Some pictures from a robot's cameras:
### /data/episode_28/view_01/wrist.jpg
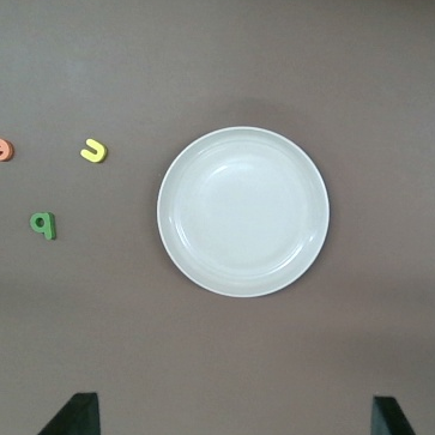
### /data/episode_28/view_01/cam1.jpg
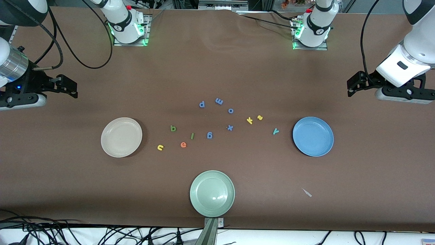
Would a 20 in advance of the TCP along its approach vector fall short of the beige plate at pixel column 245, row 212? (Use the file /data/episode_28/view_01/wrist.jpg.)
no
